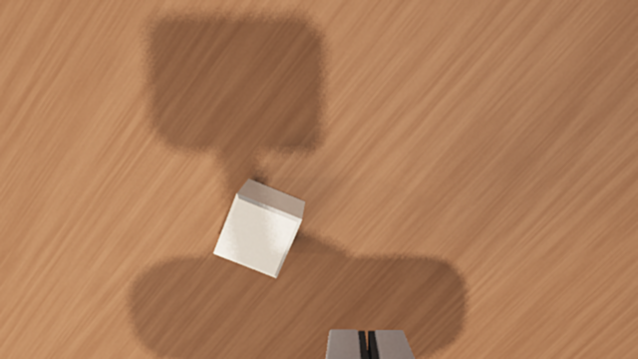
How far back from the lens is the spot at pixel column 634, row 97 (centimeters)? I'd estimate 14.6 centimeters.
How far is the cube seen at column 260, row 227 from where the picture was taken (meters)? I'd say 0.136 meters.
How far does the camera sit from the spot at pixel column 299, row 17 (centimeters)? Somewhere near 14.2 centimeters.
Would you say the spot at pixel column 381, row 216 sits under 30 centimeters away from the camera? yep
